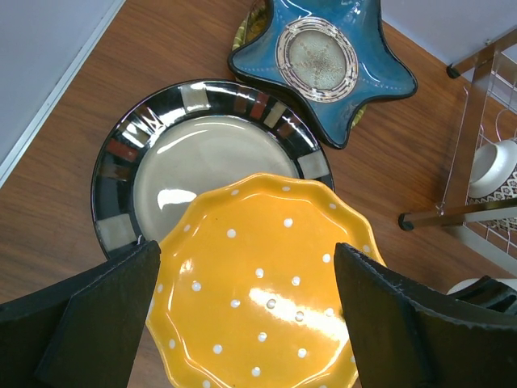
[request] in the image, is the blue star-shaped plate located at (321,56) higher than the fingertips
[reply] yes
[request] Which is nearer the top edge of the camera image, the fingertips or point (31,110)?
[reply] point (31,110)
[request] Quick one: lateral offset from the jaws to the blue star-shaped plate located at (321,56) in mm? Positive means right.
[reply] 78
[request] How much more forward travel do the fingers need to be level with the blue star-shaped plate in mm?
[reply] 284
